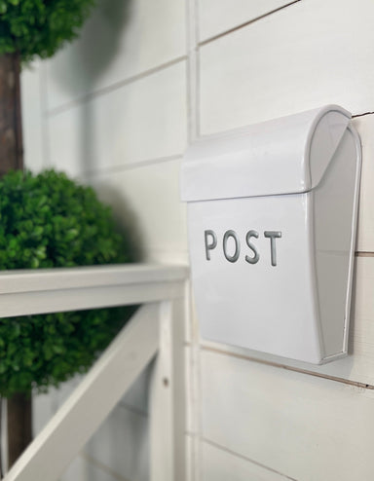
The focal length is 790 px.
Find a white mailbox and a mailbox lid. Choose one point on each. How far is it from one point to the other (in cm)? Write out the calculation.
White mailbox: at (275, 234), depth ~ 113.7 cm
Mailbox lid: at (265, 156), depth ~ 113.1 cm
Offset in the image plane ~ 11.2 cm
Depth offset = 113.7 - 113.1 = 0.6 cm
Distance = sqrt(offset in the image plane**2 + depth offset**2) = sqrt(11.2**2 + 0.6**2) = 11.2 cm
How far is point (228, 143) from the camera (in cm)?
120.0
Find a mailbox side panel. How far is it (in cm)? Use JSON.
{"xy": [336, 242], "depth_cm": 112.7}
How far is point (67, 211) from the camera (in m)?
1.428
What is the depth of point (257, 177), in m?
1.140
